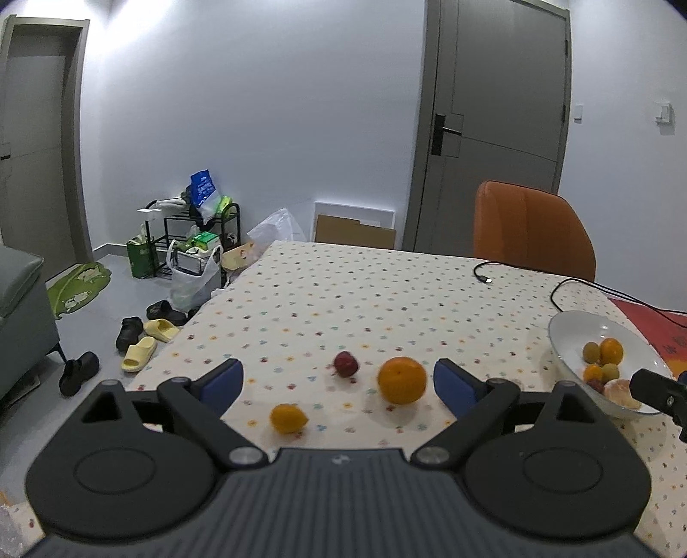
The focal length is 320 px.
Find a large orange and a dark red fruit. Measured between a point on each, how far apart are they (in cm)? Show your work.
Large orange: pixel (402, 381), depth ~ 25.1 cm
Dark red fruit: pixel (346, 364), depth ~ 28.4 cm
Offset in the image plane ~ 4.7 cm
Depth offset = 28.4 - 25.1 = 3.3 cm
Straight-line distance = sqrt(offset in the image plane**2 + depth offset**2) = sqrt(4.7**2 + 3.3**2) = 5.7 cm
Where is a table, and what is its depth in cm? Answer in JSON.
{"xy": [344, 292], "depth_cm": 44.3}
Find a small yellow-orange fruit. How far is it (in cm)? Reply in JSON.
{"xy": [289, 417], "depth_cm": 22.2}
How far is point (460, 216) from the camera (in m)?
1.675
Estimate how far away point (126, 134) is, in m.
1.727
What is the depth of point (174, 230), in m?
1.940
